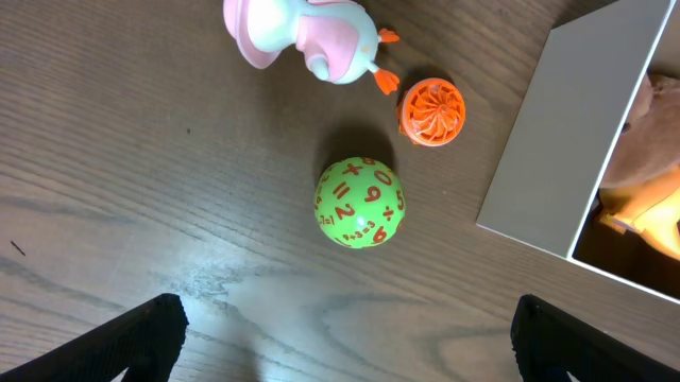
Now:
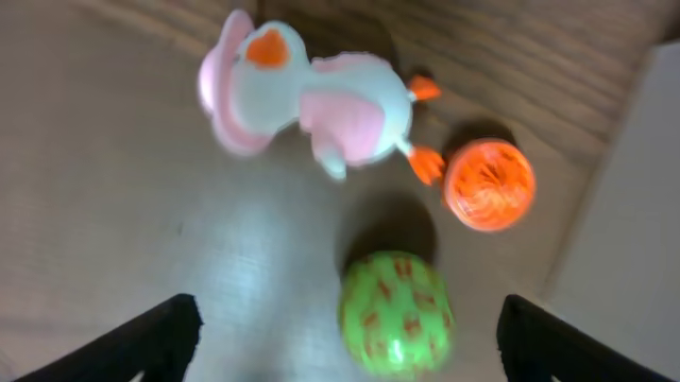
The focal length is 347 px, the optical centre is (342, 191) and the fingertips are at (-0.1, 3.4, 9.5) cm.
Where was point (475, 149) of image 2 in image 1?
[424, 84]
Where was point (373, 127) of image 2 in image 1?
[350, 45]
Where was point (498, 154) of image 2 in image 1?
[441, 88]
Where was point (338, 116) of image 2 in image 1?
[326, 33]
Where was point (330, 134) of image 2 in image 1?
[319, 46]
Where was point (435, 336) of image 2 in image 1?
[391, 210]
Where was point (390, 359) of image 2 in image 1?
[356, 220]
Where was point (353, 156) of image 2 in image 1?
[335, 66]
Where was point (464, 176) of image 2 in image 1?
[415, 102]
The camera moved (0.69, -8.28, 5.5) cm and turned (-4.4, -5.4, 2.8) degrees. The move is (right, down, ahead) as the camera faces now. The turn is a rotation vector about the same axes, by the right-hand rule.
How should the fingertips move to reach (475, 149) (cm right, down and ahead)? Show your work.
In image 1: (424, 84)
Lens distortion: small
With the camera's turn undone = (424, 84) rotated by (4.4, 5.4, -2.8) degrees = (456, 46)
Parallax in y = 46 − 149 = -103 px
Pixels from centre = 46 − 191 = -145 px
Depth = (focal length × move down − pixels from centre × move ahead) / parallax = (347 × (-8.28) − (-145) × 5.5) / (-103) = (-2873.16 − (-797.5)) / (-103) = -2075.66 / (-103) = 20.2 cm
Right of the camera = (x − centre x) × depth / focal length = (475 − 342) × 20.2 / 347 = 7.7 cm
Down from the camera = (y − centre y) × depth / focal length = (149 − 191) × 20.2 / 347 = -2.4 cm
From the fingertips = (right, down, depth) − fingertips = (7.7, -2.4, 20.2) − (-0.1, 3.4, 9.5) = (7.8, -5.8, 10.7) cm
Would the fingertips close on that exact spot? no
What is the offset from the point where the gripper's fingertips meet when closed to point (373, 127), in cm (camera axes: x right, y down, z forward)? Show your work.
In image 1: (350, 45)
Lens distortion: small
With the camera's turn undone = (350, 45) rotated by (4.4, 5.4, -2.8) degrees = (376, 11)
Parallax in y = 11 − 127 = -116 px
Pixels from centre = 11 − 191 = -180 px
Depth = (focal length × move down − pixels from centre × move ahead) / parallax = (347 × (-8.28) − (-180) × 5.5) / (-116) = (-2873.16 − (-990)) / (-116) = -1883.16 / (-116) = 16.2 cm
Right of the camera = (x − centre x) × depth / focal length = (373 − 342) × 16.2 / 347 = 1.4 cm
Down from the camera = (y − centre y) × depth / focal length = (127 − 191) × 16.2 / 347 = -3.0 cm
From the fingertips = (right, down, depth) − fingertips = (1.4, -3.0, 16.2) − (-0.1, 3.4, 9.5) = (1.5, -6.4, 6.7) cm
Would the fingertips close on that exact spot? no
